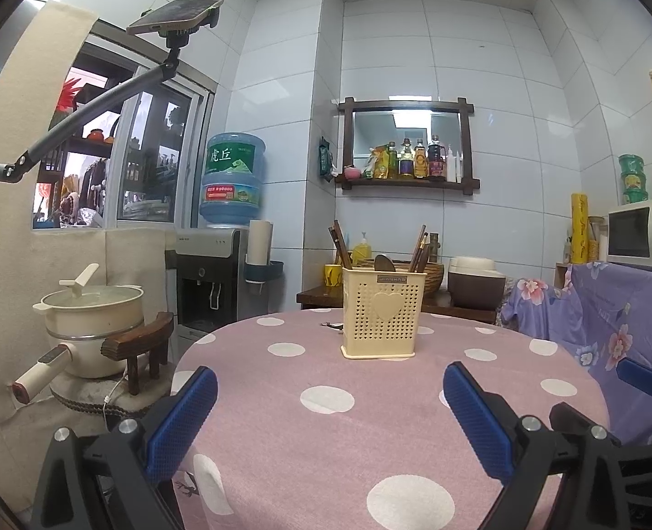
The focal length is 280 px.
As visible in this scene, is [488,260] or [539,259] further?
[539,259]

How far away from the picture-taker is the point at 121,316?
0.479 metres

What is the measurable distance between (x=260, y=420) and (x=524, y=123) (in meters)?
1.830

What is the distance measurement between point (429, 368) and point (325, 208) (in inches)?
44.05

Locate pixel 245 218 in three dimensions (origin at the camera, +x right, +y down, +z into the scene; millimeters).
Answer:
(-335, -197, 1129)

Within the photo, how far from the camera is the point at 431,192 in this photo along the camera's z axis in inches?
54.83

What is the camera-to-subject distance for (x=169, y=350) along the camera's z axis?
106.1cm

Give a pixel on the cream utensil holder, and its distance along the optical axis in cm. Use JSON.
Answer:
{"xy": [382, 315], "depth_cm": 46.7}

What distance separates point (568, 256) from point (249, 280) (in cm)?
158.6

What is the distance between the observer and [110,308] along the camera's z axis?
0.448 metres

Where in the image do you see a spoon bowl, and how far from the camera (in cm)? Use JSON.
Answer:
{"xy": [384, 264], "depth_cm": 51.3}

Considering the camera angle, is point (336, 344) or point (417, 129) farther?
point (417, 129)

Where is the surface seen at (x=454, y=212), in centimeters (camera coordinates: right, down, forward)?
(67.7, -28.7, 135.7)

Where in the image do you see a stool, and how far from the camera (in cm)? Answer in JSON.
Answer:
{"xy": [138, 346], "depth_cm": 43.5}

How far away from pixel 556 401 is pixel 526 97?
5.730 feet

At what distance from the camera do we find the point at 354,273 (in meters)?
0.457

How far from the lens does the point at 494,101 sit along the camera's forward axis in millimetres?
1219

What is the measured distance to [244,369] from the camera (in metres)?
0.400

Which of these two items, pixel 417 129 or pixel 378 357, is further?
pixel 417 129

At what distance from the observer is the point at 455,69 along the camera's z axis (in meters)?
1.276
